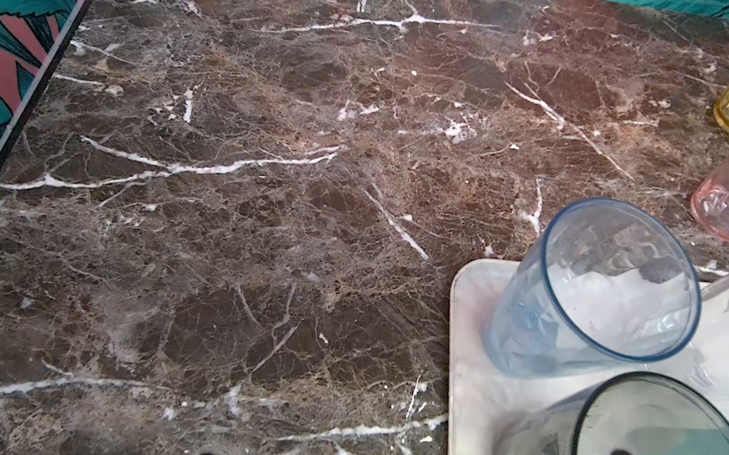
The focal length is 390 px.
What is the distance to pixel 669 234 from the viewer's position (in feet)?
0.617

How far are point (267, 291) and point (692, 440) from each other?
28.7 centimetres

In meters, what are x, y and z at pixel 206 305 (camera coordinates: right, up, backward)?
(-0.122, -0.058, -0.321)

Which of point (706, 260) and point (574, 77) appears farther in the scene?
point (574, 77)

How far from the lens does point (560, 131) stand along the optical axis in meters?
0.409

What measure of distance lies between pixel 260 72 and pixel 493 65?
258 millimetres

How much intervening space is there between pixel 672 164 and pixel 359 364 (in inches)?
15.24

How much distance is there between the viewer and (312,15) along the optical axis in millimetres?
476

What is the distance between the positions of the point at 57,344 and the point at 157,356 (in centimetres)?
7.0

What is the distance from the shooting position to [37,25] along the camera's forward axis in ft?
1.593

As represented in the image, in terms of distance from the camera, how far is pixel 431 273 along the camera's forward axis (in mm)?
334

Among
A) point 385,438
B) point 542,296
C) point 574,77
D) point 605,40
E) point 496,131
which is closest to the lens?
point 542,296

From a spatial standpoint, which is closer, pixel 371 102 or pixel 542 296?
pixel 542 296

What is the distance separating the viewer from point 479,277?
0.326m

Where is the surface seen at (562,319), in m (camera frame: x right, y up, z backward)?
(0.093, -0.040, -0.170)

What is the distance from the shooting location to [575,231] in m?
0.203

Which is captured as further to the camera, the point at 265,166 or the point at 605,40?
the point at 605,40

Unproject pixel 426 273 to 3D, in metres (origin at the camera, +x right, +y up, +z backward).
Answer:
(0.055, -0.038, -0.333)

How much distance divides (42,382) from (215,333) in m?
0.114

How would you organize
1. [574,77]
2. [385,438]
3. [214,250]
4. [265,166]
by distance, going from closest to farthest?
[385,438]
[214,250]
[265,166]
[574,77]

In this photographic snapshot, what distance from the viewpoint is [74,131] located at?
0.394 metres

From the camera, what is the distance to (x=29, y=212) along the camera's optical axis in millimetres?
356

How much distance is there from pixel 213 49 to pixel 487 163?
310 millimetres
